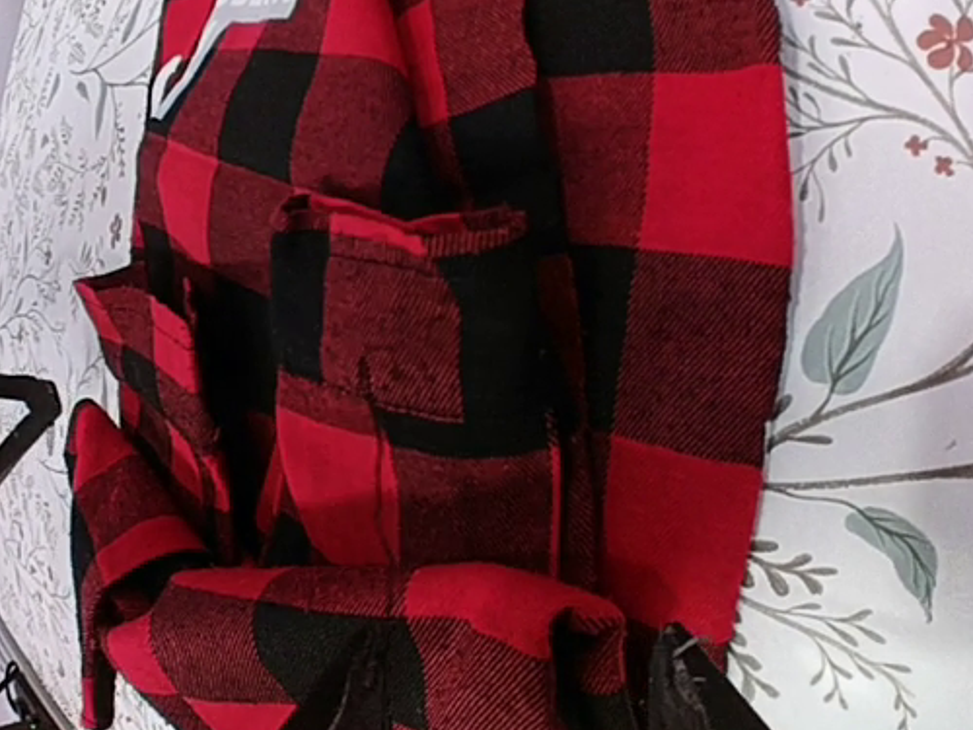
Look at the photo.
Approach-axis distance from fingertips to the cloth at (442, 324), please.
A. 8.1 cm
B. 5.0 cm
B. 5.0 cm
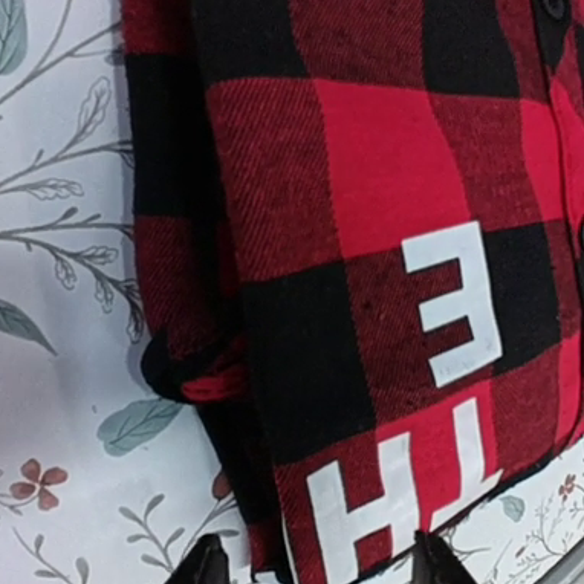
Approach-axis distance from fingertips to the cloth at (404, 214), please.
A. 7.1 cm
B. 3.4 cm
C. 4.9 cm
C. 4.9 cm
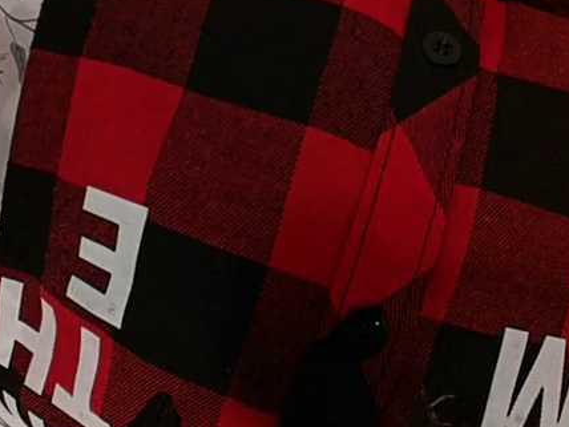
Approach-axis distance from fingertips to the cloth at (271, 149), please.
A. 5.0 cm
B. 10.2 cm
A. 5.0 cm
